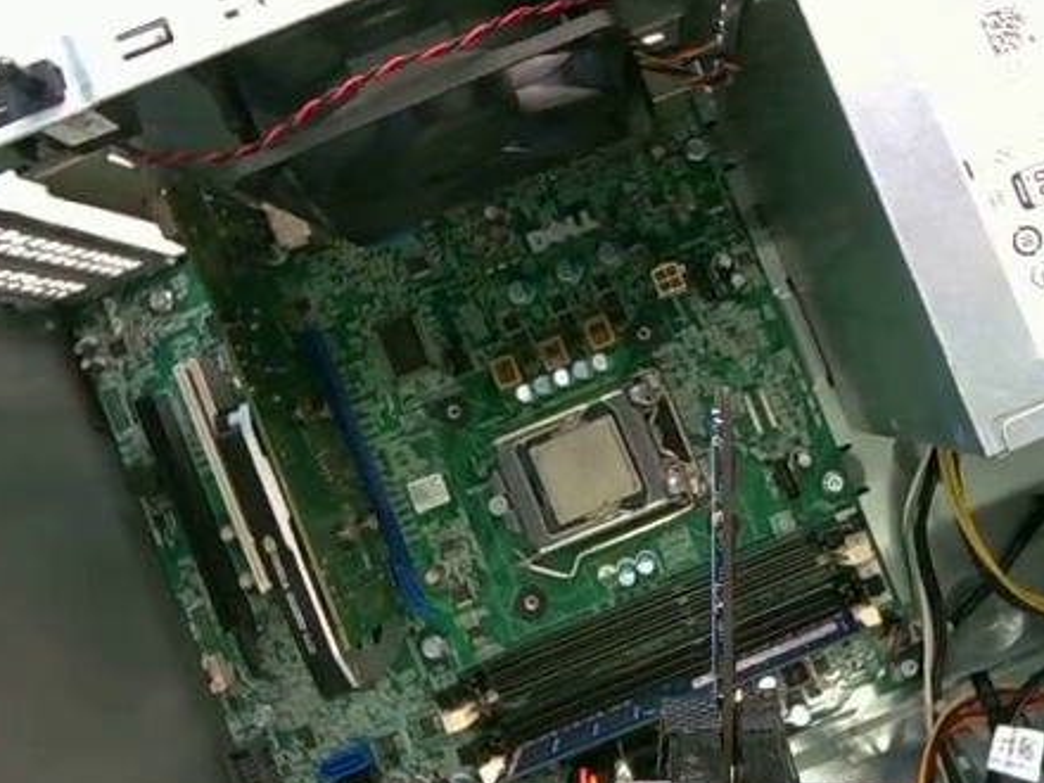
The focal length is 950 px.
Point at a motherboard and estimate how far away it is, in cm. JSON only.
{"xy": [416, 454], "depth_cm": 34.2}
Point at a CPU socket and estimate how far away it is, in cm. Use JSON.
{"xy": [601, 470], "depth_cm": 33.8}
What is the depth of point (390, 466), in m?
0.342
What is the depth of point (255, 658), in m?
0.338
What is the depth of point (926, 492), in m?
0.335
